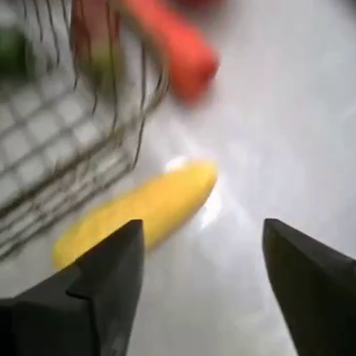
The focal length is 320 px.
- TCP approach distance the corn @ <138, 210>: 9.4 cm
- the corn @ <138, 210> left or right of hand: Left
